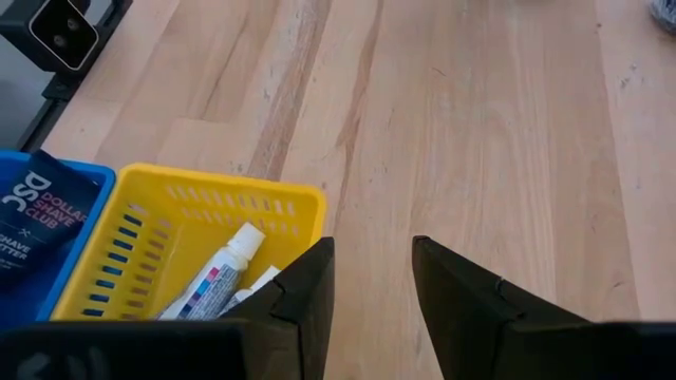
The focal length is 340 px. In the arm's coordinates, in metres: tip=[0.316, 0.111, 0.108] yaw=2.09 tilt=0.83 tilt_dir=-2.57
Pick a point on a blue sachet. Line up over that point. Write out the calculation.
Blue sachet: pixel (30, 215)
Where the gripper would land: (366, 304)
Error right in the picture ≈ -0.181 m
Error up in the picture ≈ 0.036 m
Picture right, in the arm's axes = (cos(yaw), sin(yaw)) = (cos(2.09), sin(2.09)) = (-0.496, 0.868)
Picture up, in the arm's axes = (-sin(yaw), cos(yaw)) = (-0.868, -0.496)
Move = error right × picture right + error up × picture up = -0.181 × (-0.496, 0.868) + 0.036 × (-0.868, -0.496) = (0.059, -0.175) m
Goal = tip + move = (0.316, 0.111) + (0.059, -0.175) = (0.375, -0.064) m
Distance to move = √(0.059² + (-0.175)²) = 0.185 m
Lined up already (within 0.02 m)? 0.185 ≥ 0.02, so no
